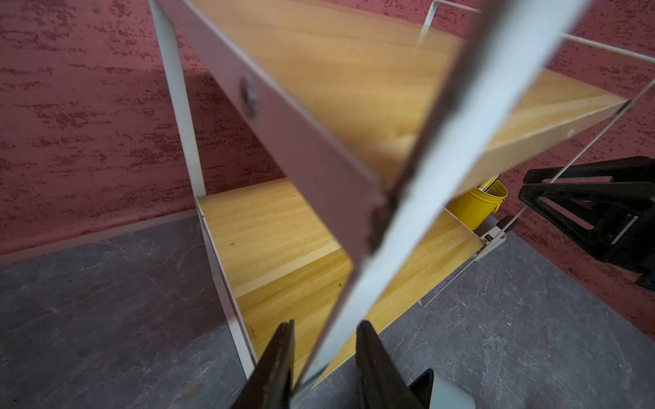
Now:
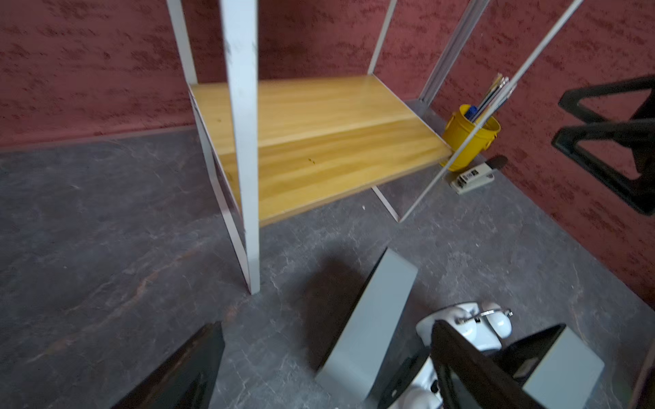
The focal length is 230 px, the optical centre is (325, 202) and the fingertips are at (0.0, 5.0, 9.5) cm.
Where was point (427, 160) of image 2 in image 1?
[461, 261]
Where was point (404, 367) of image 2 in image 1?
out of view
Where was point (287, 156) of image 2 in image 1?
[314, 285]
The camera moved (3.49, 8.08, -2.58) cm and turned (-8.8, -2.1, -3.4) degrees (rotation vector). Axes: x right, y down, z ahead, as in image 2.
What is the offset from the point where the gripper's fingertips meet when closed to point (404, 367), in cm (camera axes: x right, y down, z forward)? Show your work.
Match in image 1: out of view, so can't triangulate
Depth ≈ 27.0 cm
Right of the camera ≈ 9.4 cm
Down from the camera ≈ 18.1 cm
From the fingertips = (right, down, depth) - fingertips = (9.4, 18.1, 27.0) - (0.0, 5.0, 9.5) = (9.4, 13.1, 17.5) cm
Would the fingertips close on that exact spot? no
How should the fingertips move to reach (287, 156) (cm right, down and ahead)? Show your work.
Match in image 1: (314, 285)
Lens distortion: small, but non-square pixels can throw off triangulation
Depth ≈ 23.8 cm
Right of the camera ≈ -3.9 cm
Down from the camera ≈ -4.5 cm
From the fingertips = (right, down, depth) - fingertips = (-3.9, -4.5, 23.8) - (0.0, 5.0, 9.5) = (-3.9, -9.5, 14.3) cm
Would the fingertips close on that exact spot? no
